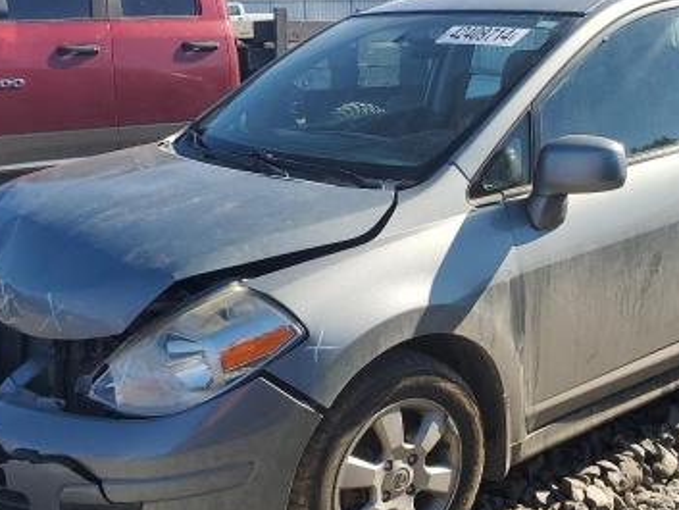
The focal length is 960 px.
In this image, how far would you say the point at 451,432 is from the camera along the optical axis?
2844 mm

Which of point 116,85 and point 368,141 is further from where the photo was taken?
point 116,85

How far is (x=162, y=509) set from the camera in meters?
2.41

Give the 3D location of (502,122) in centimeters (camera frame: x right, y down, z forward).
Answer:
(52, -42, 301)

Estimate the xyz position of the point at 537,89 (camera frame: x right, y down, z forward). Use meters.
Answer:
(0.64, -0.54, 3.09)

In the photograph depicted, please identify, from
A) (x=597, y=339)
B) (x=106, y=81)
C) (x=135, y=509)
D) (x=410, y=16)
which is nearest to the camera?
(x=135, y=509)

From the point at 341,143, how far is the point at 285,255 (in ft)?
2.70

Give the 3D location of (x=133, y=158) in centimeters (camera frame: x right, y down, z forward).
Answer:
(-76, -35, 362)

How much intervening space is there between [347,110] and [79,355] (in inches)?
55.4

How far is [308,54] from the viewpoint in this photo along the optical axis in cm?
403

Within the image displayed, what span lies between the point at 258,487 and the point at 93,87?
449 centimetres

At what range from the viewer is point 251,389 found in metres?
2.42

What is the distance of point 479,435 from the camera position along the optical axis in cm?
290

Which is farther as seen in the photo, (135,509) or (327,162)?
(327,162)

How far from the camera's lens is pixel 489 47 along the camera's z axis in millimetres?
3366

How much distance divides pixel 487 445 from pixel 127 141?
4.27m

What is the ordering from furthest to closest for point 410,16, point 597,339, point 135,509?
point 410,16 > point 597,339 > point 135,509

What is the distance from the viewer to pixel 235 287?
2.52 m

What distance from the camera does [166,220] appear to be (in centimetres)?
280

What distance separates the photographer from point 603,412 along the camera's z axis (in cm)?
328

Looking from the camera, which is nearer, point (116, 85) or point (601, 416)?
point (601, 416)

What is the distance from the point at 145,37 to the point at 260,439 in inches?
186

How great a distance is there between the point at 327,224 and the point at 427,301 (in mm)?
355
